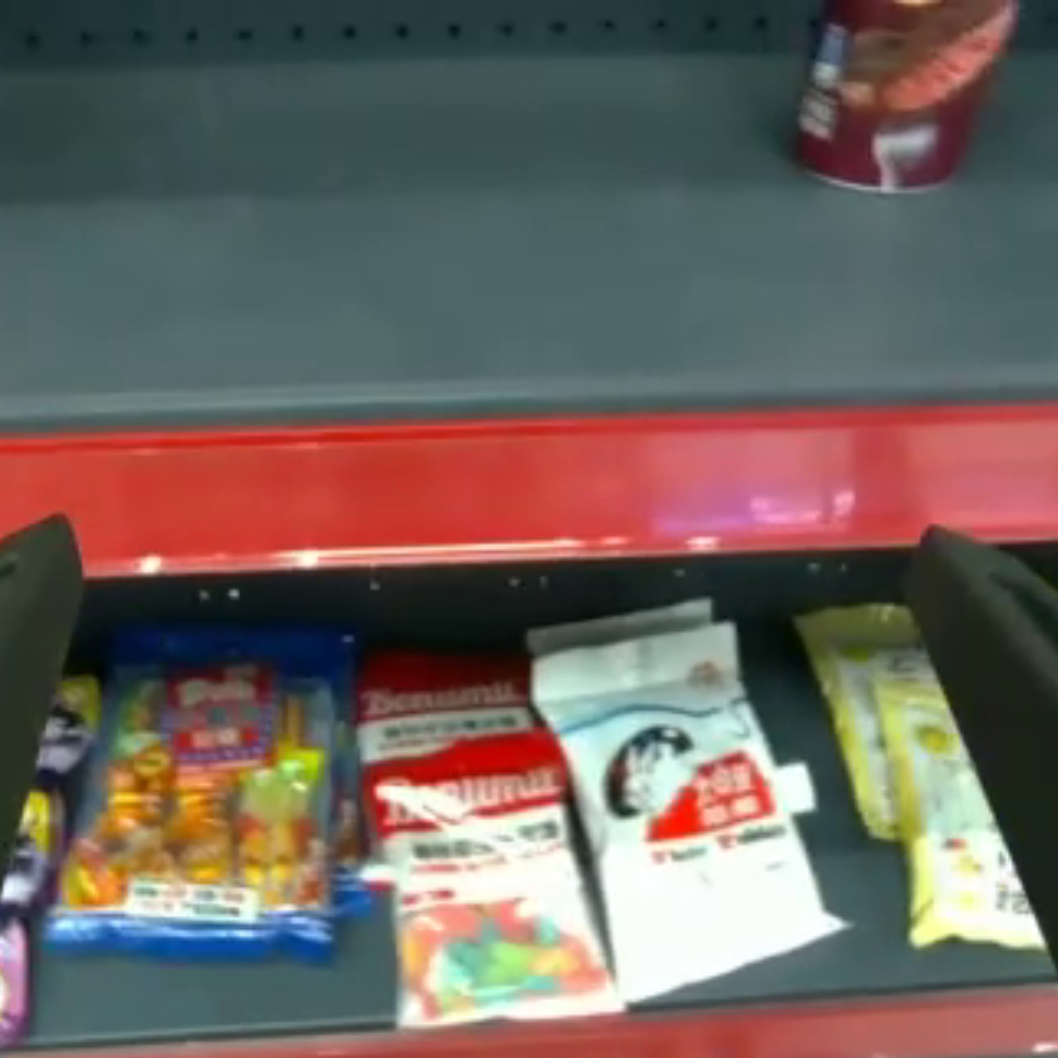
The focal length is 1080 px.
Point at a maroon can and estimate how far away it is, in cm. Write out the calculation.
Position in the image: (905, 50)
Opposite edges: (810, 65), (976, 103)
Apparent size = √((976 - 810)² + (103 - 65)²) = 170 px
Real size ≈ 6.1 cm
Distance from the camera = focal length · real size / apparent size = 1080 · 6.1 / 170 = 38.8 cm
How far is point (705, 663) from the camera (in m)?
0.71
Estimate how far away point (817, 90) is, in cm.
40.4
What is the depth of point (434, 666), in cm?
76.7
